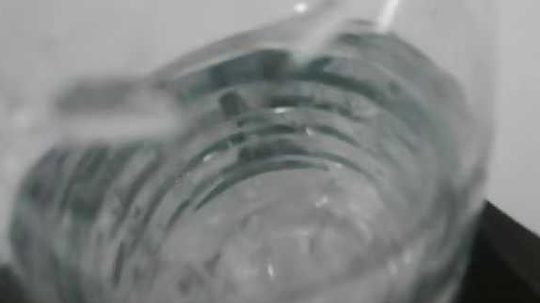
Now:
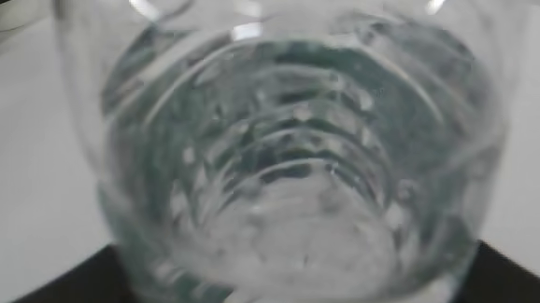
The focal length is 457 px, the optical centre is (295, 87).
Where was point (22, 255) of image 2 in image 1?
out of view
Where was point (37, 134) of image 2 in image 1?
out of view
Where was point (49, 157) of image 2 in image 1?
out of view
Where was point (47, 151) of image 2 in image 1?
out of view
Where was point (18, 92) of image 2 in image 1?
out of view
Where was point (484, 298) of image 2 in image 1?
on the gripper
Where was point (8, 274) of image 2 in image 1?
out of view
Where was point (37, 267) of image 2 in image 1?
out of view
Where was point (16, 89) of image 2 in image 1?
out of view
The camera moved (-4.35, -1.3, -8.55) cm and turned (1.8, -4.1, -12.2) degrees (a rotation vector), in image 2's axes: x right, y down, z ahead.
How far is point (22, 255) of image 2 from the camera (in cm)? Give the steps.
Match in image 1: out of view, so can't triangulate
Depth ≈ 22.3 cm
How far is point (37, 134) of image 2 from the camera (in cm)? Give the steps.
Match in image 1: out of view, so can't triangulate
Depth ≈ 28.9 cm
